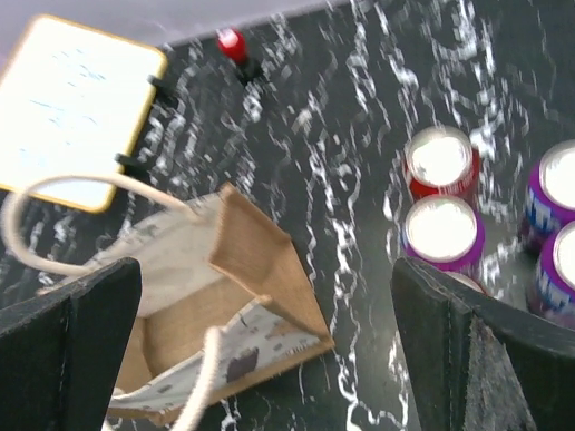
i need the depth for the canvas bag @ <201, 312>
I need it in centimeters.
52.0cm
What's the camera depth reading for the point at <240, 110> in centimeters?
64.1cm
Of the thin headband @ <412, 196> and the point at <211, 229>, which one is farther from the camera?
not in frame
